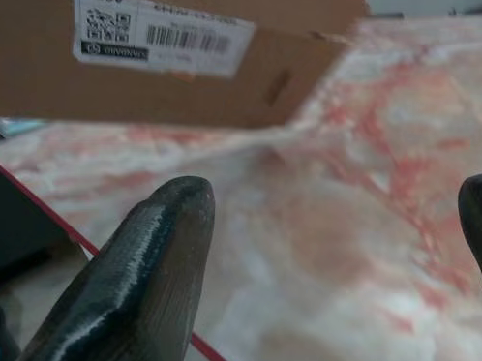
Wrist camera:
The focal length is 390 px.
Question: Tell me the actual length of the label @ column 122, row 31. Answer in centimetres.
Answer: 9.7 centimetres.

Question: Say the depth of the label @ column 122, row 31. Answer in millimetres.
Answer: 203 millimetres.

